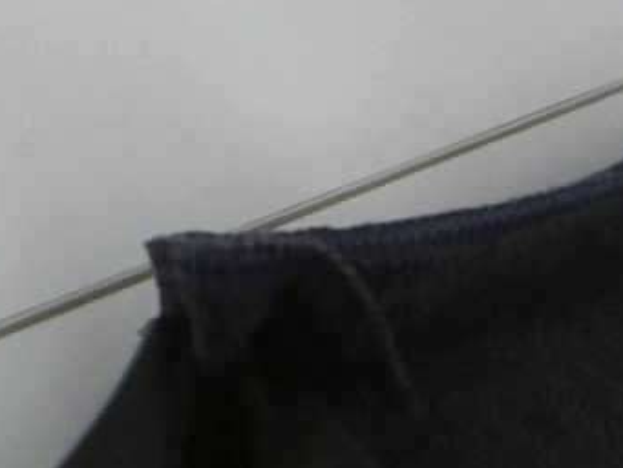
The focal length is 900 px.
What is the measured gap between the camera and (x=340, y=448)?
0.290 ft

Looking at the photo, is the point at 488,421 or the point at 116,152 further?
the point at 116,152

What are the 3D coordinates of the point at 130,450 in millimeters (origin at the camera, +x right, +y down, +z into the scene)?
(-17, 20, 85)

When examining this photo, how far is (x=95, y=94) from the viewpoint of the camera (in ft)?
0.83

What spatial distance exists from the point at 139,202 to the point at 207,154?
2.4cm

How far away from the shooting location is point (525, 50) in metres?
0.28

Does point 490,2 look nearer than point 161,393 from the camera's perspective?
No

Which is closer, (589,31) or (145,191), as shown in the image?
(145,191)

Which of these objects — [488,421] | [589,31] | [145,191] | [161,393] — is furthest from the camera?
[589,31]

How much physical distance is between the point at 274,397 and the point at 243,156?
0.16 metres

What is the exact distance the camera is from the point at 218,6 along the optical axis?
0.891ft

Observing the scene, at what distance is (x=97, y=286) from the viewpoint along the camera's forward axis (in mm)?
225

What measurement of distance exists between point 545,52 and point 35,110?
0.15m

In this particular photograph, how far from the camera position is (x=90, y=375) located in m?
0.21

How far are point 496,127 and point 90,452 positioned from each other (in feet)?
0.65

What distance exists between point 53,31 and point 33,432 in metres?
0.12

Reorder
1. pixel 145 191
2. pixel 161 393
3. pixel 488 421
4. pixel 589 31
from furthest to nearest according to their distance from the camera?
1. pixel 589 31
2. pixel 145 191
3. pixel 488 421
4. pixel 161 393

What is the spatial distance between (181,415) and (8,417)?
0.430ft

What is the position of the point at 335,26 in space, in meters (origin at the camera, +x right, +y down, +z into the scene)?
(0.007, -0.063, 0.272)

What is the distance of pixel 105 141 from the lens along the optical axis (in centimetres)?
24.5

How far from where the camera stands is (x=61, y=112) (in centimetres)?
24.8

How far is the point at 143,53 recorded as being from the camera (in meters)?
0.26

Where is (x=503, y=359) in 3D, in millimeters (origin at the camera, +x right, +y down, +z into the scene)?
(40, 26, 204)
